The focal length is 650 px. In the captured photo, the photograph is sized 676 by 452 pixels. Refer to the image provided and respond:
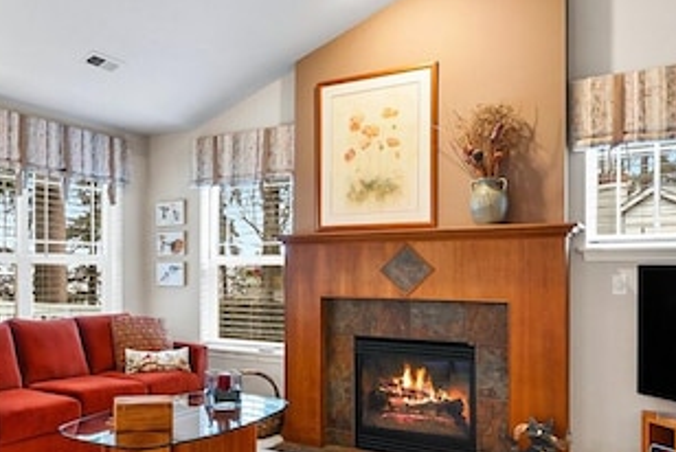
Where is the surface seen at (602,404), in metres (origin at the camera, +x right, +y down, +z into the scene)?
(1.45, 1.04, 4.05)

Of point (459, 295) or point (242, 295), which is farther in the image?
point (242, 295)

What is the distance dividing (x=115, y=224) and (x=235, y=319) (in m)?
1.36

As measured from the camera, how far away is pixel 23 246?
4.61m

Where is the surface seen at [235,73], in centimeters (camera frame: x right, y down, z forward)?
(-79, -114, 489)

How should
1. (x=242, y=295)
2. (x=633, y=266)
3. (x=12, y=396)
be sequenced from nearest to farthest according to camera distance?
(x=12, y=396) < (x=633, y=266) < (x=242, y=295)

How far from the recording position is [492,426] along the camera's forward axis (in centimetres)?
415

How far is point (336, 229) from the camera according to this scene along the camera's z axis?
4639 mm

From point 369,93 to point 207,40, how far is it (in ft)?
3.80

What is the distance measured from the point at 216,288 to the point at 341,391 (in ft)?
5.00

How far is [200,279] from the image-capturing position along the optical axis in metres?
5.43

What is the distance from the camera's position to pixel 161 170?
5721mm

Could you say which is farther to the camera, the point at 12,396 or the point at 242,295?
the point at 242,295

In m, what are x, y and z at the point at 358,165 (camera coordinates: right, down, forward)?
(0.10, -0.40, 4.62)

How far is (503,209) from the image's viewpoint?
13.6 feet

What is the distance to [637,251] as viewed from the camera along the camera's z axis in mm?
4048

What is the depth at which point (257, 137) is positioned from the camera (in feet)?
17.0

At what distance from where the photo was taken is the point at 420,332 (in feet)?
14.4

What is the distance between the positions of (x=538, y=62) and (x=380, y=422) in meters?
2.45

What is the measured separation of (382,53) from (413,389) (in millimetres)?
2264

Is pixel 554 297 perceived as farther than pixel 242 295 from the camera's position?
No

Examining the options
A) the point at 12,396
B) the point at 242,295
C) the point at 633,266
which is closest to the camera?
the point at 12,396

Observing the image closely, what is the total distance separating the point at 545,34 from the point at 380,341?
6.90 ft
